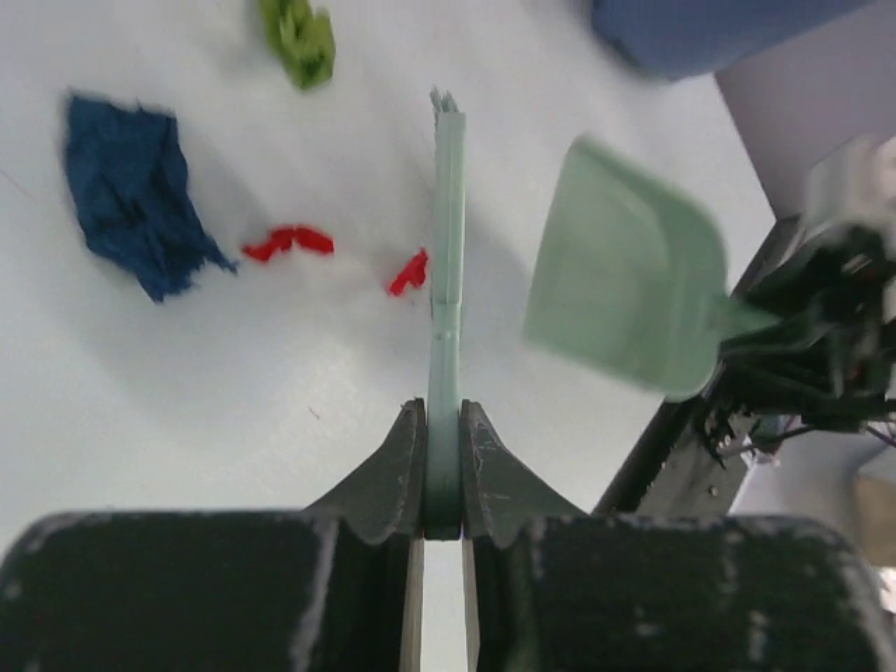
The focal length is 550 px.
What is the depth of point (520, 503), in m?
0.083
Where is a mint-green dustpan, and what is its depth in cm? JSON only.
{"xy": [630, 301], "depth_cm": 31.9}
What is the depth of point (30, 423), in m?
0.260
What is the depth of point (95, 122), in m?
0.279
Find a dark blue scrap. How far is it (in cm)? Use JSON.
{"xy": [126, 164], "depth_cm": 28.0}
